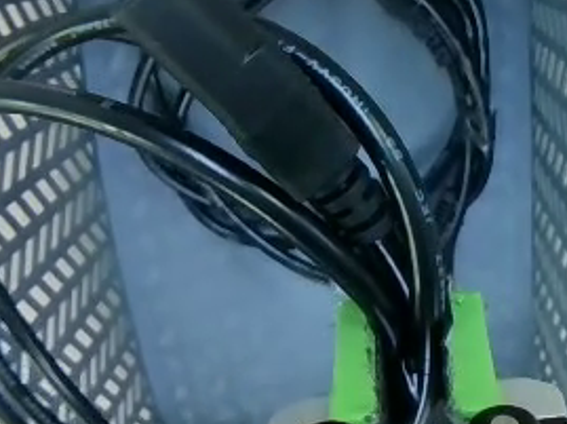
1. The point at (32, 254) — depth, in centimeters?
30.0
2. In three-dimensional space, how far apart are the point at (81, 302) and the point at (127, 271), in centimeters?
5.1
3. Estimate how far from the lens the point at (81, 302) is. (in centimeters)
33.7
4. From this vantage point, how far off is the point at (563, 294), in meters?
0.284
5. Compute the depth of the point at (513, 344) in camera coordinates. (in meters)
0.369
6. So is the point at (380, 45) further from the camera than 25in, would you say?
no
